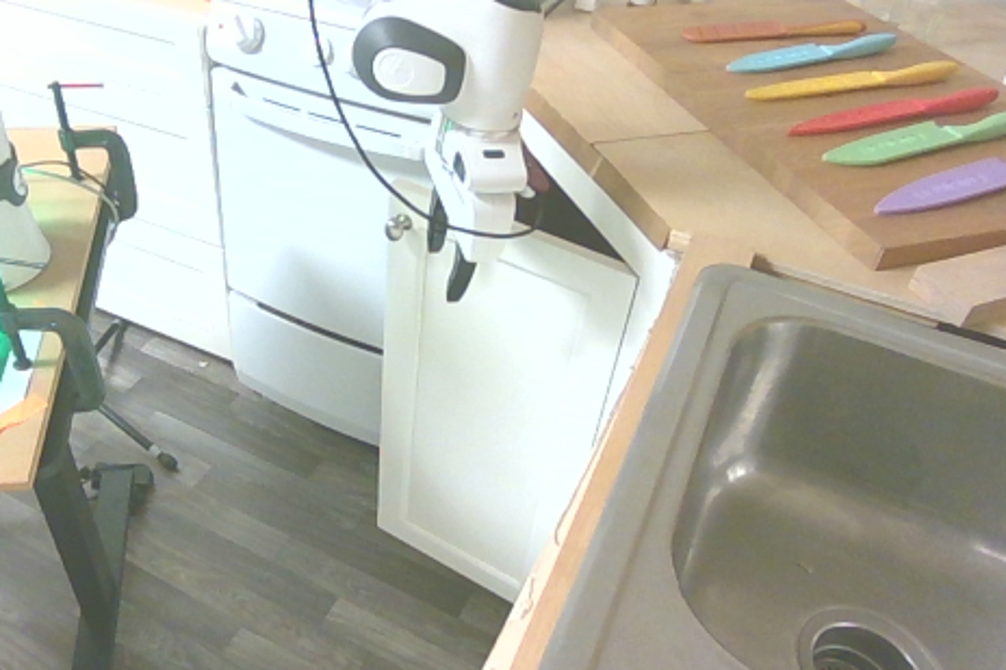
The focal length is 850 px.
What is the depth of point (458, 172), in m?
0.846
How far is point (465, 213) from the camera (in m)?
0.876
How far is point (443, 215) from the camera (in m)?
1.005
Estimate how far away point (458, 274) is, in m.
0.941
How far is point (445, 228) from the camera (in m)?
1.019
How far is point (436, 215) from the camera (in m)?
1.003
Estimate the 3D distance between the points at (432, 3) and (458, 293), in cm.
32.8
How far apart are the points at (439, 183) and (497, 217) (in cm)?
13.2
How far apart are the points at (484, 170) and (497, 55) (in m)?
0.108
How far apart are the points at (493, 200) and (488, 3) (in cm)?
18.5
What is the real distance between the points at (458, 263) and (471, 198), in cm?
10.8
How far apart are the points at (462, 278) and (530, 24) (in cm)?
29.0
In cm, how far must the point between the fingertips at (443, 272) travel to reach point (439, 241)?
4.2
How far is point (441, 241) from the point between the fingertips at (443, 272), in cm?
4.2
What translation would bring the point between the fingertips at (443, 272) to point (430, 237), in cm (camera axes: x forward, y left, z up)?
1.2, 1.5, 4.2
